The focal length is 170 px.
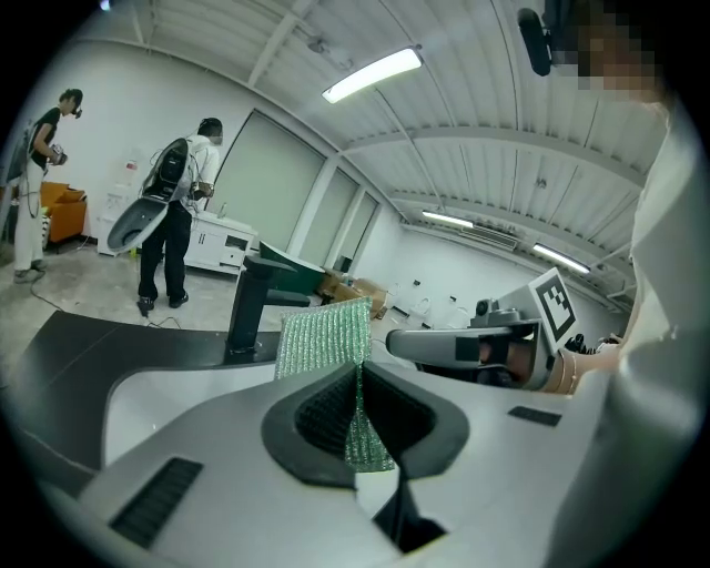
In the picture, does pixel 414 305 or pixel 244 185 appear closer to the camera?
pixel 244 185

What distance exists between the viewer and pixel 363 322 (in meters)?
0.132

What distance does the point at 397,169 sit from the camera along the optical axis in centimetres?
274.1

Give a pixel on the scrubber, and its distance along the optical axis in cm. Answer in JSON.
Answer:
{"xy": [323, 340], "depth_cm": 12.4}

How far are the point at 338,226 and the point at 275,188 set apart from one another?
155.9cm

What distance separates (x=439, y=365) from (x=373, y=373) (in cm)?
5.9

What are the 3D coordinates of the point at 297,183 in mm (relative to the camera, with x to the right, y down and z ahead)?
(-1015, -1758, 2632)

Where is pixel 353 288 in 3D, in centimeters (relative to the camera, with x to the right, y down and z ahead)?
(-3.2, 11.1, 287.8)

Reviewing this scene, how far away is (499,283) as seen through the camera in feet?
10.176

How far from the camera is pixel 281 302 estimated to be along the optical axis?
0.976 feet

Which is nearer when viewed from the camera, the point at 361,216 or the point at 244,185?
the point at 244,185

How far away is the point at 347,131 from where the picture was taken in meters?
2.175

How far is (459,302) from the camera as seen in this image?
3611 millimetres

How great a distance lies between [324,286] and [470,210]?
3090mm

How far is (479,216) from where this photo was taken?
2838 mm

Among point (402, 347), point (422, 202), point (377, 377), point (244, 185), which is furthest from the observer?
point (422, 202)

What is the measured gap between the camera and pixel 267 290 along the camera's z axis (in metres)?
0.263

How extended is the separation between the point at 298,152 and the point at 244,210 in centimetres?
135.0
